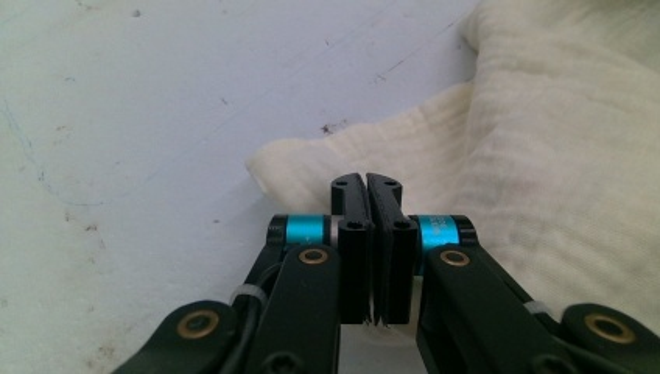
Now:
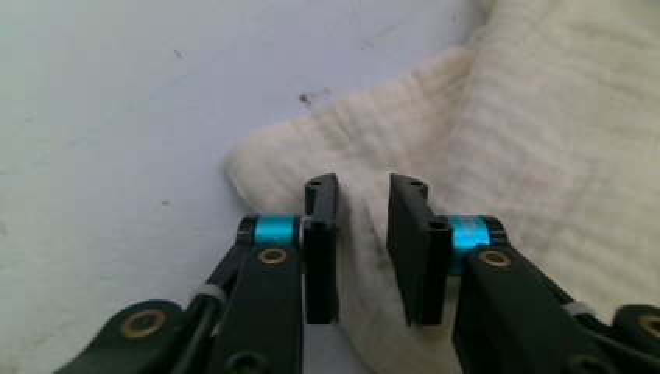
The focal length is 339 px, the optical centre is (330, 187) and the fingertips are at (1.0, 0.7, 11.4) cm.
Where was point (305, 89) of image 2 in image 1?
[327, 121]
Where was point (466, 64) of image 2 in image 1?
[467, 100]
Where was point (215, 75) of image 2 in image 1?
[253, 116]
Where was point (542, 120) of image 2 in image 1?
[533, 135]
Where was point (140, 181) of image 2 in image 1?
[198, 205]
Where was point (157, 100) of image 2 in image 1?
[209, 140]
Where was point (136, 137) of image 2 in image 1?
[194, 170]
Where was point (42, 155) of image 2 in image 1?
[127, 188]
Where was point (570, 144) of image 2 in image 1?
[561, 155]
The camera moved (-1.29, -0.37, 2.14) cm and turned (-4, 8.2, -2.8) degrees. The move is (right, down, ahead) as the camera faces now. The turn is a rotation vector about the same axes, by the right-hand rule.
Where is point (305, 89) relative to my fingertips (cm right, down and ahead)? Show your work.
Same point in image 1: (327, 121)
Lens distortion: small
Without the rotation = (327, 121) rotated by (4, -8.2, 2.8) degrees = (282, 94)
Shift in x = 282 - 305 = -23 px
Pixels from centre = 282 - 330 = -48 px
Depth = (focal length · move right - pixels from centre · move ahead) / shift = (339 · (-1.29) - (-48) · 2.14) / (-23) = (-437.31 - (-102.72)) / (-23) = -334.59 / (-23) = 14.5 cm
Right of the camera = (x - centre x) · depth / focal length = (305 - 330) · 14.5 / 339 = -1.1 cm
Down from the camera = (y - centre y) · depth / focal length = (89 - 187) · 14.5 / 339 = -4.2 cm
Offset = (right, down, depth) - fingertips = (-1.1, -4.2, 14.5) - (1.0, 0.7, 11.4) = (-2.1, -4.9, 3.1) cm
Between the fingers? no
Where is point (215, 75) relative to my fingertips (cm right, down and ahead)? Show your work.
Same point in image 1: (253, 116)
Lens distortion: small, but the point shifts too little to triangulate reliably
Depth by eye ≈ 13.9 cm
Right of the camera = (x - centre x) · depth / focal length = (215 - 330) · 13.9 / 339 = -4.7 cm
Down from the camera = (y - centre y) · depth / focal length = (75 - 187) · 13.9 / 339 = -4.6 cm
Offset = (right, down, depth) - fingertips = (-4.7, -4.6, 13.9) - (1.0, 0.7, 11.4) = (-5.7, -5.3, 2.5) cm
Between the fingers? no
